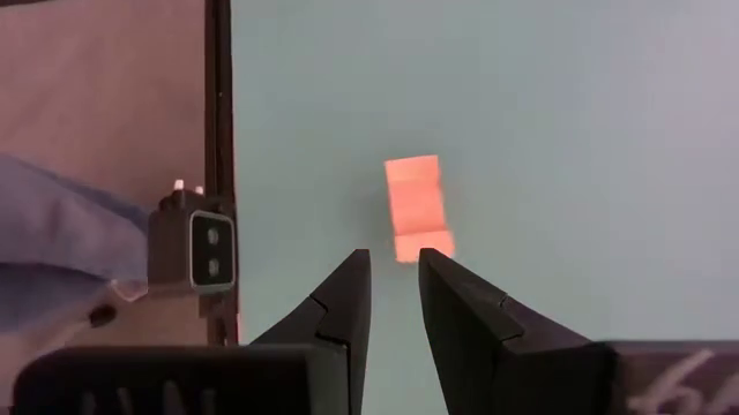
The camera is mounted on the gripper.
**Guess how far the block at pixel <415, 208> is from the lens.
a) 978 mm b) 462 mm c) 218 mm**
c

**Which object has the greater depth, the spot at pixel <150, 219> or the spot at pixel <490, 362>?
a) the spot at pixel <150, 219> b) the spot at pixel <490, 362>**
a

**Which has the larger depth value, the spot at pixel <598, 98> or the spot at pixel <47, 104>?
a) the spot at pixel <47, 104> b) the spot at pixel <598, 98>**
a

